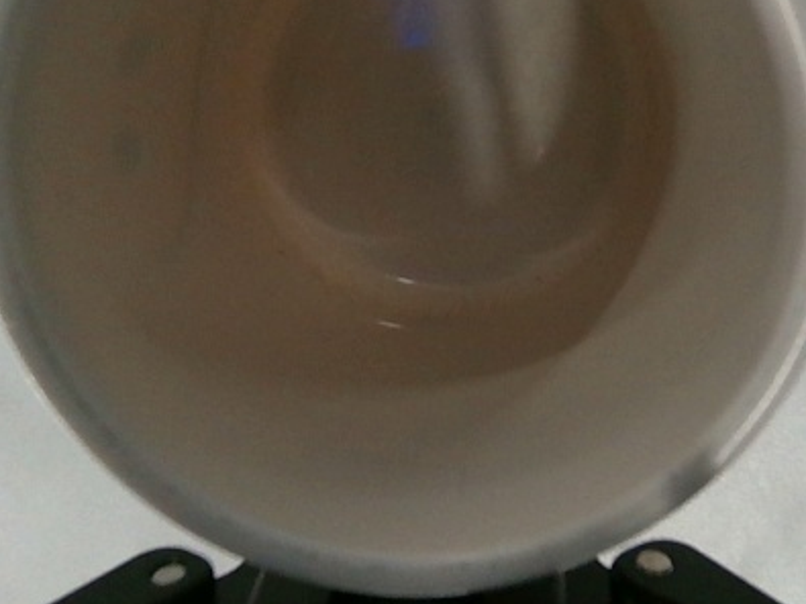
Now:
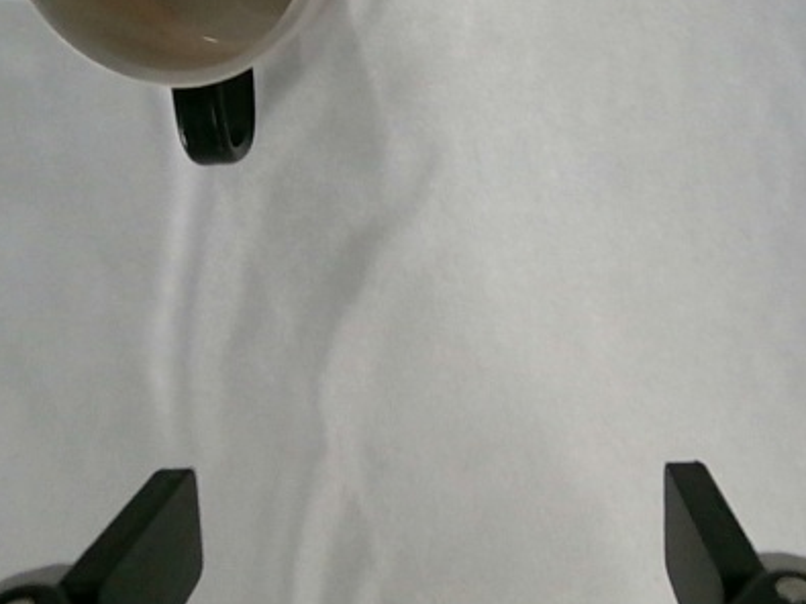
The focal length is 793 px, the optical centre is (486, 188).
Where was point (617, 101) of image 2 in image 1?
out of view
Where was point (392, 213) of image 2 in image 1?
hidden
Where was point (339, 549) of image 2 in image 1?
out of view
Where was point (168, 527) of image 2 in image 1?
on the gripper
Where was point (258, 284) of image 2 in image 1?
out of view
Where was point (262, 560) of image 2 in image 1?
out of view
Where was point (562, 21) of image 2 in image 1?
out of view
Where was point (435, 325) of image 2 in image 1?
out of view
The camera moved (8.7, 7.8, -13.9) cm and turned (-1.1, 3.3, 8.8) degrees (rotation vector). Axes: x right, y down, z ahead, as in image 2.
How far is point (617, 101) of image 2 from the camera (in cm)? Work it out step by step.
In image 1: out of view, so can't triangulate
Depth by eye ≈ 34.6 cm
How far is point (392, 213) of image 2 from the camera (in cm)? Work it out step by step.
In image 1: hidden, so can't triangulate
Depth by eye ≈ 34.7 cm
